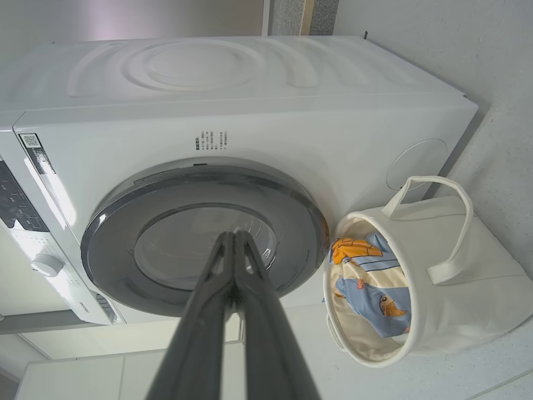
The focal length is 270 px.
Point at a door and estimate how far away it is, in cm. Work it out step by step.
Position in the image: (115, 233)
Edge pixels: (82, 261), (321, 213)
Span in the image = sqrt((321 - 82)**2 + (261 - 213)**2) = 244 px
Physical span ~ 44.4 cm
Distance from the camera = focal length * physical span / span in the image = 270 * 44.4 / 244 = 49.1 cm
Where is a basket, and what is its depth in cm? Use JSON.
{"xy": [470, 289], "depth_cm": 36.2}
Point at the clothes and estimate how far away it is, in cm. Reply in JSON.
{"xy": [370, 289], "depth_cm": 46.3}
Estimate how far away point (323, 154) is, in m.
0.449
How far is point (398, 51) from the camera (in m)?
0.633
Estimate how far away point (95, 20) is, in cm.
101.4
